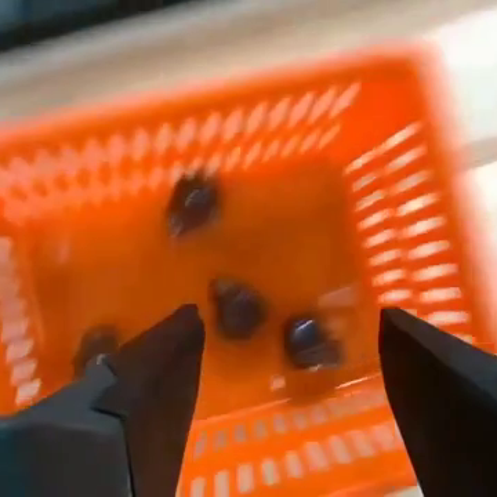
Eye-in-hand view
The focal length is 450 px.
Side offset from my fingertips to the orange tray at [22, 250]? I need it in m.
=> 0.091 m to the left.
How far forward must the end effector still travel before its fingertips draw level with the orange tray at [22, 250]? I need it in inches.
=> 2.0 in.
